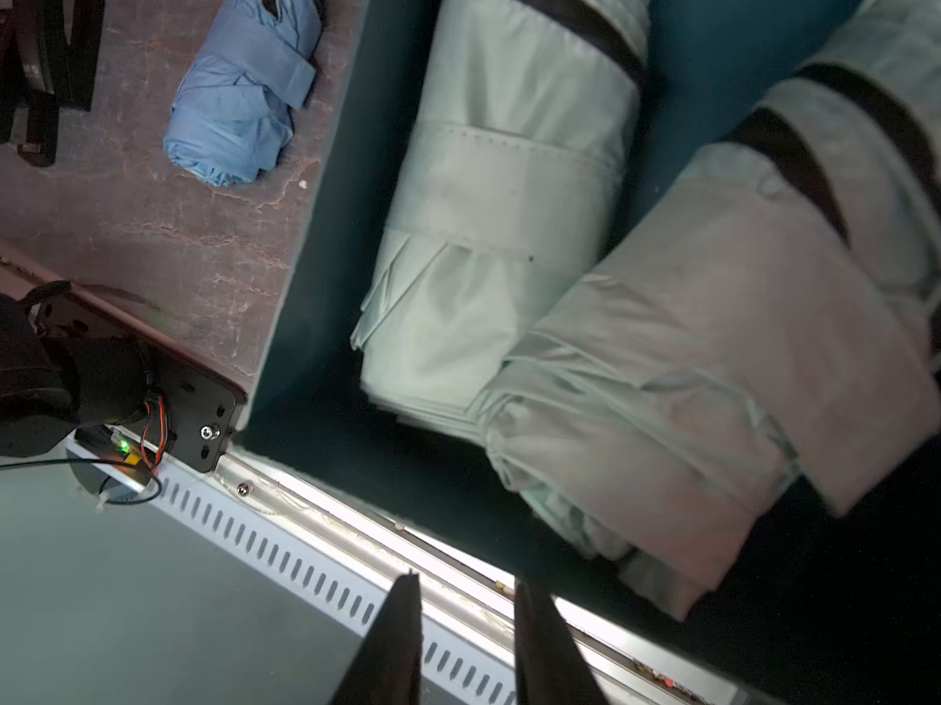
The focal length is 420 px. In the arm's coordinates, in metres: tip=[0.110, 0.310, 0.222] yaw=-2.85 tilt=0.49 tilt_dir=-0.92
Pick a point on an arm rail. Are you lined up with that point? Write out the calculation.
Arm rail: pixel (325, 570)
Going straight down, the gripper lands at: (517, 435)
Offset right in the image ≈ -0.150 m
Offset up in the image ≈ -0.106 m
Image right, in the arm's axes = (cos(yaw), sin(yaw)) = (cos(-2.85), sin(-2.85)) = (-0.958, -0.287)
Image up, in the arm's axes = (-sin(yaw), cos(yaw)) = (0.287, -0.958)
Move = offset right × image right + offset up × image up = -0.150 × (-0.958, -0.287) + (-0.106) × (0.287, -0.958) = (0.113, 0.145) m
New position = tip + move = (0.110, 0.310) + (0.113, 0.145) = (0.223, 0.455) m
Distance to move = √(0.113² + 0.145²) = 0.184 m
Lined up (within 0.02 m)? 0.184 ≥ 0.02, so no
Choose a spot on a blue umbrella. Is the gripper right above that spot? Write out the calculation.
Blue umbrella: pixel (241, 110)
Going straight down, the gripper lands at: (517, 435)
Offset right in the image ≈ -0.189 m
Offset up in the image ≈ 0.211 m
Image right, in the arm's axes = (cos(yaw), sin(yaw)) = (cos(-2.85), sin(-2.85)) = (-0.958, -0.287)
Image up, in the arm's axes = (-sin(yaw), cos(yaw)) = (0.287, -0.958)
Move = offset right × image right + offset up × image up = -0.189 × (-0.958, -0.287) + 0.211 × (0.287, -0.958) = (0.242, -0.148) m
New position = tip + move = (0.110, 0.310) + (0.242, -0.148) = (0.352, 0.162) m
Distance to move = √(0.242² + (-0.148)²) = 0.284 m
Lined up (within 0.02 m)? 0.284 ≥ 0.02, so no
